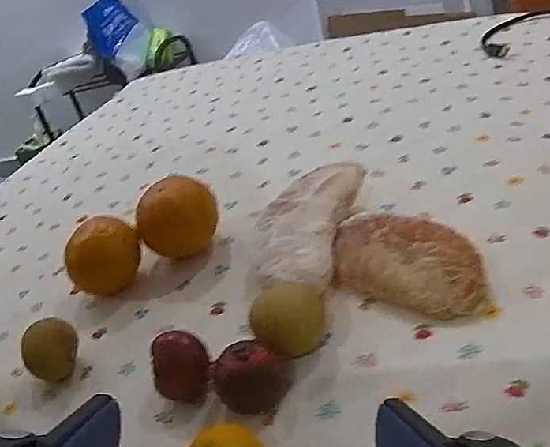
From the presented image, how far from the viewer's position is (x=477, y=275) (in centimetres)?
20.5

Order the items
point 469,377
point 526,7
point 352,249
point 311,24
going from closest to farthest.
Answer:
point 469,377 < point 352,249 < point 526,7 < point 311,24

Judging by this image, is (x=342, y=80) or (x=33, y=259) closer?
(x=33, y=259)

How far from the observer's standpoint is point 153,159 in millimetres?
409

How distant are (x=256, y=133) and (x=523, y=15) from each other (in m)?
0.266

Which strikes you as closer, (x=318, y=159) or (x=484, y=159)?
(x=484, y=159)

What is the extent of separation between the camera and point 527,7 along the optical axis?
48.6 cm

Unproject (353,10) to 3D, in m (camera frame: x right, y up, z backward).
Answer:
(0.234, 0.631, -1.662)

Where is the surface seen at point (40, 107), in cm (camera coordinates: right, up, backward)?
(-87.3, 44.6, -207.0)

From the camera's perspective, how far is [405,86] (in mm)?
400

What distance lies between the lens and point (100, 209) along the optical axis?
36.6cm

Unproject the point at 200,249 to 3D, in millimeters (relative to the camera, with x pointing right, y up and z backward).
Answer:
(-37, -13, -291)

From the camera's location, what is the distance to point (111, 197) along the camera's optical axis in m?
0.377

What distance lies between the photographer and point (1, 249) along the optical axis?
36.0 centimetres

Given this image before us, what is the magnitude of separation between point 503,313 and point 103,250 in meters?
0.175

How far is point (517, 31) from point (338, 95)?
173 millimetres

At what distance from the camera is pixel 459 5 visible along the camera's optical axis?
5.055ft

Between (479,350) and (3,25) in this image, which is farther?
(3,25)

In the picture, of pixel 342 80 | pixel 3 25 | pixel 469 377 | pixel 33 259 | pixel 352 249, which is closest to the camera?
pixel 469 377

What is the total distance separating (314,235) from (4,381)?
0.154 meters

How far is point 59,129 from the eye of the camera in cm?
224.0

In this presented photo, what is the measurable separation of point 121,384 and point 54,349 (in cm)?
3.2

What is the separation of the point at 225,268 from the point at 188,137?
17.9 centimetres
